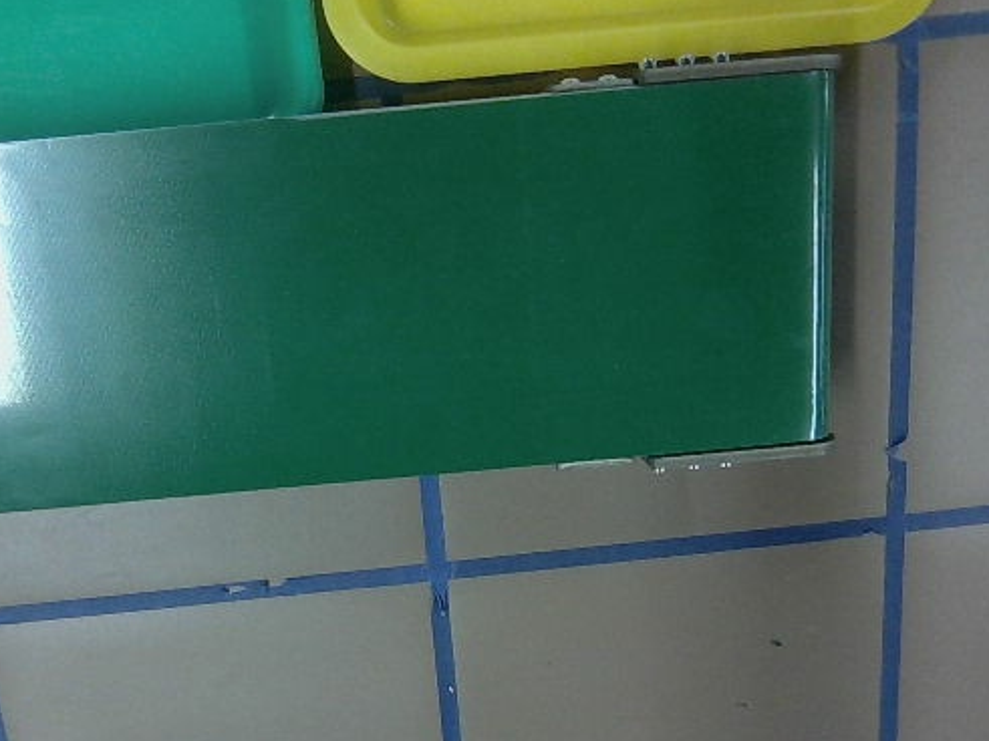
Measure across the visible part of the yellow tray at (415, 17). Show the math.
Actual span ≈ 24.7 cm
Edges: (329, 19), (913, 19)
Span in the image = 913 - 329 = 584 px
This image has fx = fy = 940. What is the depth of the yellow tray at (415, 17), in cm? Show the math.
Distance = focal length × actual span / span in the image = 940 × 24.7 / 584 = 39.8 cm
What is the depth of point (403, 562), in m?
0.486
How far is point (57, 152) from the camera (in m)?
0.364
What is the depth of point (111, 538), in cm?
47.9
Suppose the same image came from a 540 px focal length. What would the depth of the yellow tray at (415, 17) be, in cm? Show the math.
Distance = focal length × actual span / span in the image = 540 × 24.7 / 584 = 22.8 cm
